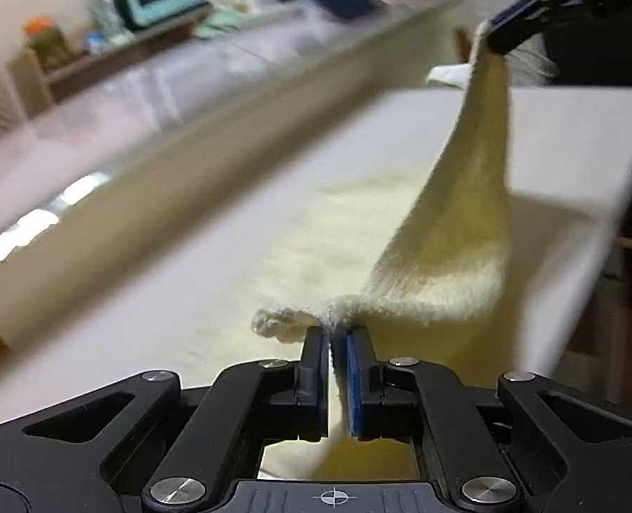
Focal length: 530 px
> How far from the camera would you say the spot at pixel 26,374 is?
about 15.0 inches
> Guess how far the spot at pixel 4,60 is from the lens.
about 60.0 inches
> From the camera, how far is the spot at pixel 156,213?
about 20.4 inches
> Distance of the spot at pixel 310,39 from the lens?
about 27.1 inches
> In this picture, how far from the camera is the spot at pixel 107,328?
about 15.9 inches
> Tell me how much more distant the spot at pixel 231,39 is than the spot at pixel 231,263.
about 22.5 inches
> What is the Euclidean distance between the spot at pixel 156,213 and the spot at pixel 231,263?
about 5.3 inches
